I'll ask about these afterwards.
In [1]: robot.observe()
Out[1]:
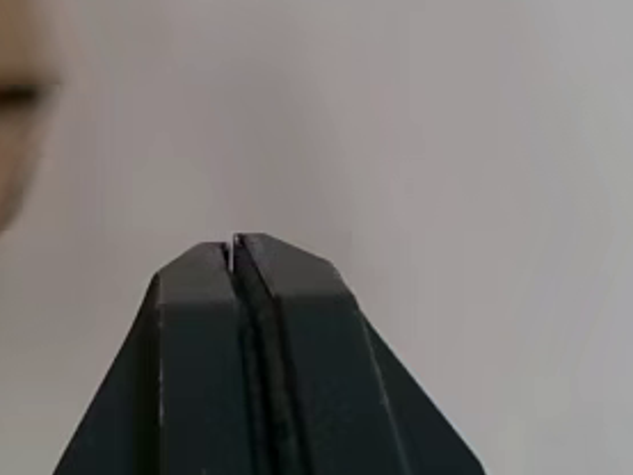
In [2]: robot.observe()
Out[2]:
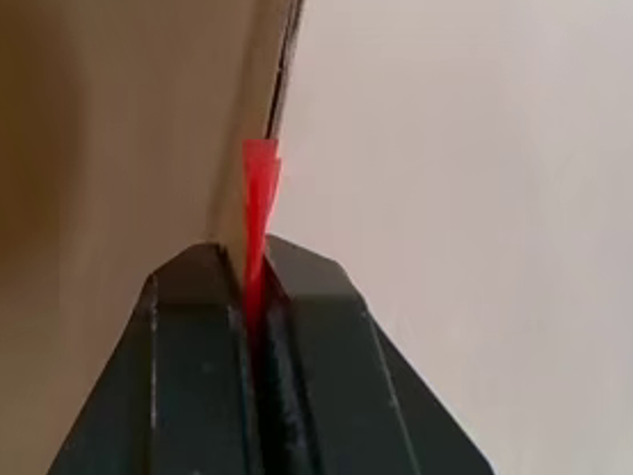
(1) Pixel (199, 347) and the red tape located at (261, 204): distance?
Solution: About 23 millimeters.
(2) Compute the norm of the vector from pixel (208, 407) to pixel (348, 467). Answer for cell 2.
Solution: About 10 millimeters.
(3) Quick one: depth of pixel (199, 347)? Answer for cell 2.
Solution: About 69 millimeters.
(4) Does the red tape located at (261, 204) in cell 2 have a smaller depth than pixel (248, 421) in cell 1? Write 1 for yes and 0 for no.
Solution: 0
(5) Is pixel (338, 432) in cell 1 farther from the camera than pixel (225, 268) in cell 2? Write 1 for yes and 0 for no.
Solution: 0
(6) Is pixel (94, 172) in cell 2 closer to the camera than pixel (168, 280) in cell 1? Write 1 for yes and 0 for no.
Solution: 0
